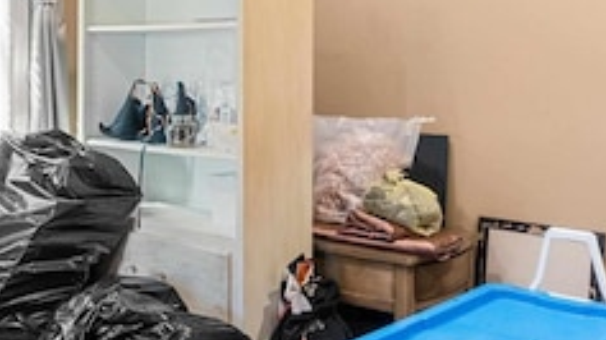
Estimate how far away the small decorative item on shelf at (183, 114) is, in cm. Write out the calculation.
Opposite edges: (183, 81), (178, 147)
Physical span ≈ 27.1 cm
Span in the image = √((183 − 178)² + (147 − 81)²) = 66 px
Focal length ≈ 900 px
Distance from the camera = focal length × physical span / span in the image = 900 × 27.1 / 66 = 369.5 cm
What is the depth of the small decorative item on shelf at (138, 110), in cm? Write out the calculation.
Opposite edges: (101, 134), (183, 85)
Physical span ≈ 40.1 cm
Span in the image = √((183 − 101)² + (134 − 85)²) = 96 px
Distance from the camera = focal length × physical span / span in the image = 900 × 40.1 / 96 = 375.9 cm
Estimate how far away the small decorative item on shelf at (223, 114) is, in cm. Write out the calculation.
Opposite edges: (221, 83), (221, 153)
Physical span ≈ 27.7 cm
Span in the image = 153 − 83 = 70 px
Distance from the camera = focal length × physical span / span in the image = 900 × 27.7 / 70 = 356.1 cm
